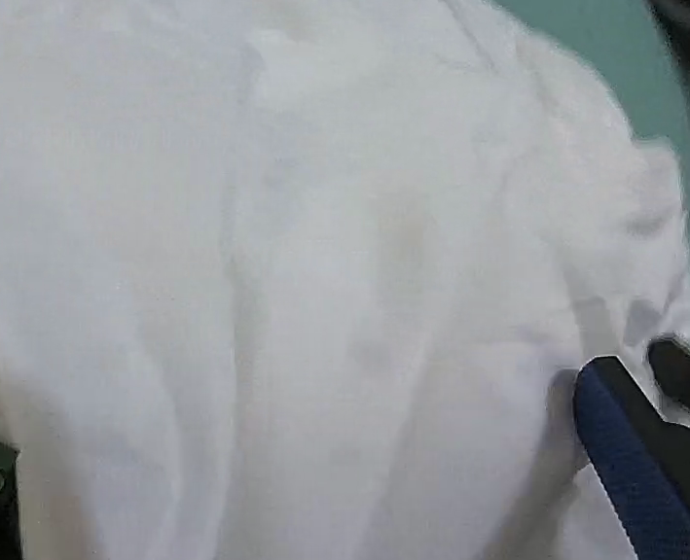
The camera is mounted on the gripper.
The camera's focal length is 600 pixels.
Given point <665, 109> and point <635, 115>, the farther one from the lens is point <665, 109>.
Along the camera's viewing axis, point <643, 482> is 3.8 inches out.
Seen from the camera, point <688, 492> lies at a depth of 3.3 inches.
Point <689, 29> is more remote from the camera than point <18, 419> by 16.0 inches.
